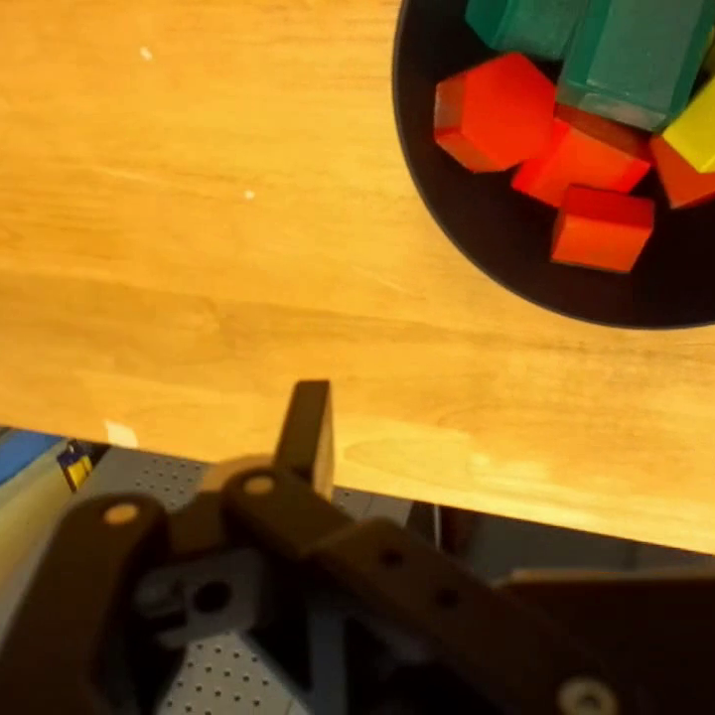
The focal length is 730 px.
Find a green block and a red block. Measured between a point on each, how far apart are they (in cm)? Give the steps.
Green block: pixel (642, 38), depth ≈ 22.9 cm
Red block: pixel (496, 100), depth ≈ 25.5 cm
Gap in the image plane ≈ 4.4 cm
Depth gap = 25.5 - 22.9 = 2.6 cm
Distance = √(gap in the image plane² + depth gap²) = √(4.4² + 2.6²) = 5.1 cm
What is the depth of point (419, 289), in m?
0.377
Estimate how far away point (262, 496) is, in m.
0.107
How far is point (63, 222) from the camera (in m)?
0.420
